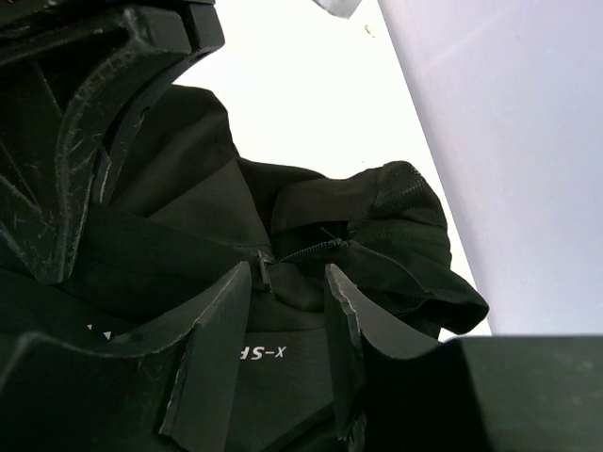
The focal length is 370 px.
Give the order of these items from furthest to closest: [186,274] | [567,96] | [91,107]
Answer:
[567,96]
[186,274]
[91,107]

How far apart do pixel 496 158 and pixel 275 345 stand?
463mm

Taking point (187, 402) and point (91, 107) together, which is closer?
point (187, 402)

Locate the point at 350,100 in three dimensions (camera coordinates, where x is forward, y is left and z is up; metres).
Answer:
(0.516, -0.068, 0.184)

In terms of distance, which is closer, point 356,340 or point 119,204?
point 356,340

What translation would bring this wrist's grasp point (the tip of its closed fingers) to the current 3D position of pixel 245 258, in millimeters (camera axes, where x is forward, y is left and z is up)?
(19, 19, 4)

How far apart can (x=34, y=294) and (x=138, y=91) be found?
0.366 ft

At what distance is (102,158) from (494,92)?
21.38 inches

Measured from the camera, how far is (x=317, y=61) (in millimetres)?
502

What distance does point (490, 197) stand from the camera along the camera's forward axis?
1.753ft

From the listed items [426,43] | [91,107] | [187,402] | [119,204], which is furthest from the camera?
[426,43]

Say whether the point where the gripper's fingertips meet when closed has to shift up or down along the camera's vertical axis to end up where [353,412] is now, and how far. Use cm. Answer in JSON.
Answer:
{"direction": "down", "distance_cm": 2.2}

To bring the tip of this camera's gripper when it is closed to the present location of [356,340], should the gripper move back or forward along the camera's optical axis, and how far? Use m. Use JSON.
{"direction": "back", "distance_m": 0.072}

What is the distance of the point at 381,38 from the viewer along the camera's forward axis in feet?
2.034

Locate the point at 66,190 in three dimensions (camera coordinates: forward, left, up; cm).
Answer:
(11.9, 7.7, 1.3)

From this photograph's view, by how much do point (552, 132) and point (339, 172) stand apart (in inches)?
10.91

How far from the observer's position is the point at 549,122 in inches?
18.28

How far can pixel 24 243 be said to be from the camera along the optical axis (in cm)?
14.1

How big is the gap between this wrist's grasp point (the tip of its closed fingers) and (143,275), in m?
0.062

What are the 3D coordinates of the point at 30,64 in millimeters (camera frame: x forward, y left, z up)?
(93, 69, 43)

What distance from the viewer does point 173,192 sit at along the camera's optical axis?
245 millimetres

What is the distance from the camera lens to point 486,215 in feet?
1.778

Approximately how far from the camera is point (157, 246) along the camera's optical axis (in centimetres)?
15.1

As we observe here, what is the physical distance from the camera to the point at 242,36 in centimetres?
43.7

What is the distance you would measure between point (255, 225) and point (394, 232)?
106 mm

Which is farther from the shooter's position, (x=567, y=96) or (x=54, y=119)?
(x=567, y=96)
